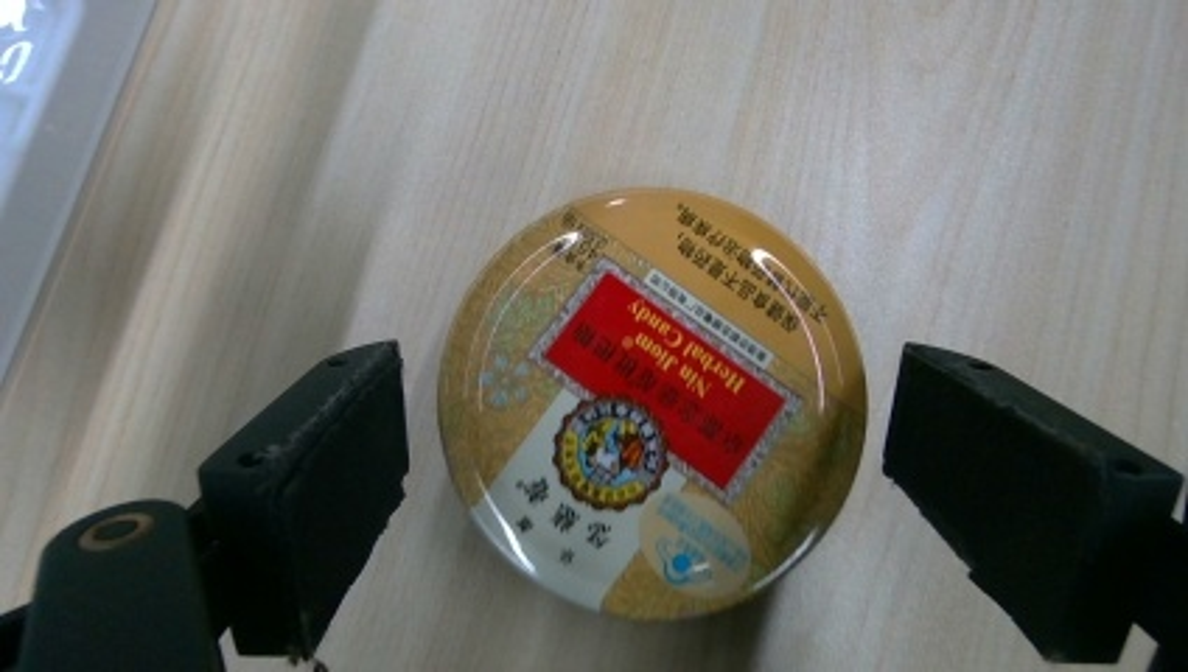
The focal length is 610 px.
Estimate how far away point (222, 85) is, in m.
0.130
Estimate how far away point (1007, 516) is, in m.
0.072
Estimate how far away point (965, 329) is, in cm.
12.6
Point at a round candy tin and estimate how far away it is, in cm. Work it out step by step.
Location: (654, 387)
Opposite edges: (652, 191), (652, 617)
Apparent size = 617 - 191 = 426 px
True size ~ 7.0 cm
Depth = focal length * true size / apparent size = 610 * 7.0 / 426 = 10.0 cm
